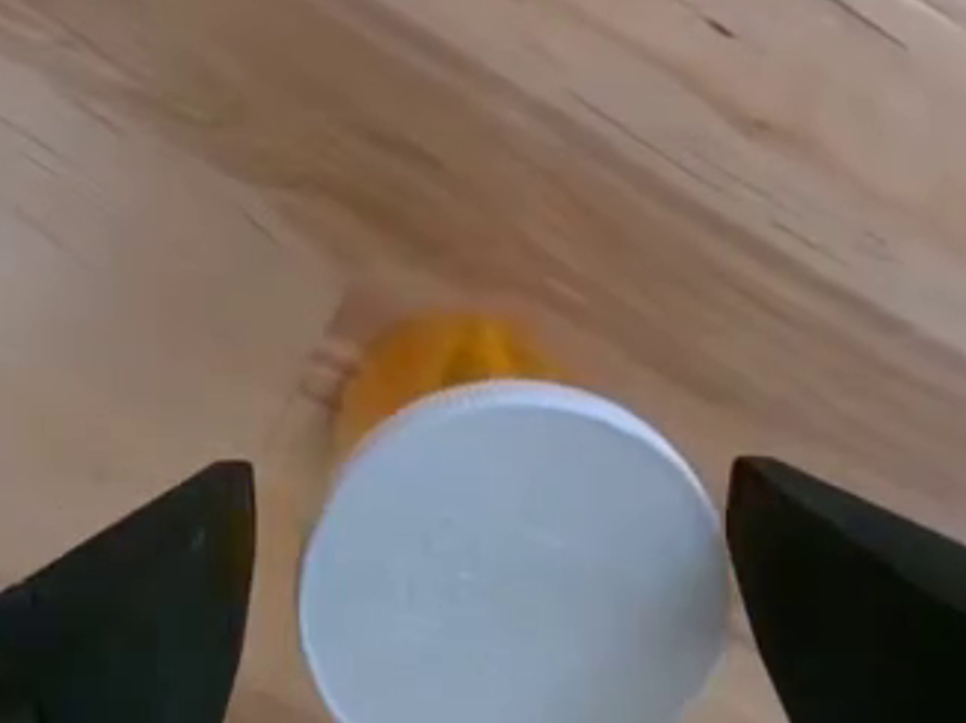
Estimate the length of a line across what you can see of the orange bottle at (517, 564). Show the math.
Physical size ≈ 4.2 cm
Endpoints: (319, 517), (720, 613)
Apparent size = sqrt((720 - 319)^2 + (613 - 517)^2) = 412 px
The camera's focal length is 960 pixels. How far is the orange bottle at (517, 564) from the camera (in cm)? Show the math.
Depth = focal length * physical size / apparent size = 960 * 4.2 / 412 = 9.8 cm
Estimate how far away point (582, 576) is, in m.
0.096
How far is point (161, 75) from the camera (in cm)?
14.9
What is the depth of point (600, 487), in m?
0.095
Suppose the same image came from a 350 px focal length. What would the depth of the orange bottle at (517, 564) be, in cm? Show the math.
Depth = focal length * physical size / apparent size = 350 * 4.2 / 412 = 3.6 cm
